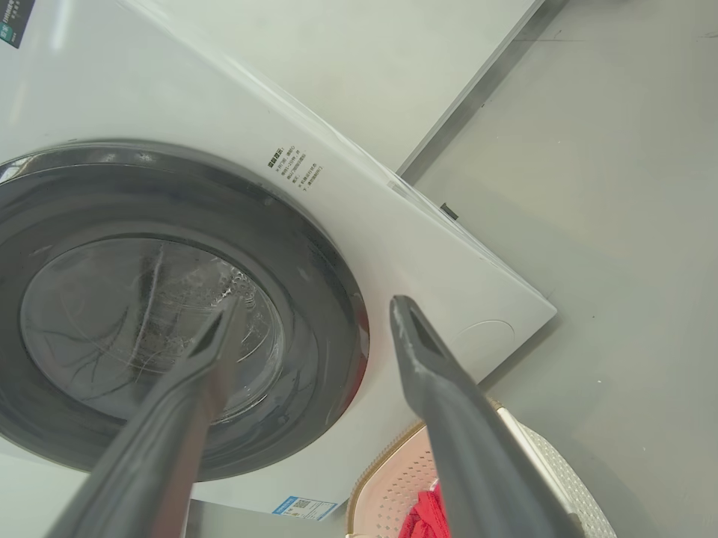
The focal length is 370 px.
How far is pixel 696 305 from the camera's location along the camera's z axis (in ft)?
1.43

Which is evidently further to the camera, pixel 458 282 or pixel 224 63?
pixel 458 282

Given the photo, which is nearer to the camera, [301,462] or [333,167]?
[333,167]

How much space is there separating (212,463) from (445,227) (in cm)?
46.4

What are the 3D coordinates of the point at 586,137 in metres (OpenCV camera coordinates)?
(0.402, -0.233, 0.699)

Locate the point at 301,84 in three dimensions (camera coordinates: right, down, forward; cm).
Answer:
(-13.0, -41.1, 85.1)

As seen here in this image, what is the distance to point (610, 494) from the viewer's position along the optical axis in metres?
0.40

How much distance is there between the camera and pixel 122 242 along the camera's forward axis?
377 mm

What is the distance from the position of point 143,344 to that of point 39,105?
0.984 feet

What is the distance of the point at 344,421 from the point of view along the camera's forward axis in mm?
551

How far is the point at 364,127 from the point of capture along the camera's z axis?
0.93 meters

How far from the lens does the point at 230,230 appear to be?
1.215ft

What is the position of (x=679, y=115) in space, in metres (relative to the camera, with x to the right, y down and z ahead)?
(0.464, -0.223, 0.571)

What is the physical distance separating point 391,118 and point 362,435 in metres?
0.72

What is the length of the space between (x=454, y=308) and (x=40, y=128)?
18.67 inches

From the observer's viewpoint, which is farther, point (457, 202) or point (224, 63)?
point (457, 202)

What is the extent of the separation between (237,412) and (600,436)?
464 mm

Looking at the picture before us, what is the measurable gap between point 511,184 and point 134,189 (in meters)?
0.71

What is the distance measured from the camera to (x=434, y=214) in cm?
44.1

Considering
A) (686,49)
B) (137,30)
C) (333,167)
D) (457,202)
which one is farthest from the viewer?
(457,202)

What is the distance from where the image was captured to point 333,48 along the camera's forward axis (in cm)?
83.4

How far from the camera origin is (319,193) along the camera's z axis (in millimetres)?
384

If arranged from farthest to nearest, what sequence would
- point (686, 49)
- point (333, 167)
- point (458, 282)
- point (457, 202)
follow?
point (457, 202), point (686, 49), point (458, 282), point (333, 167)
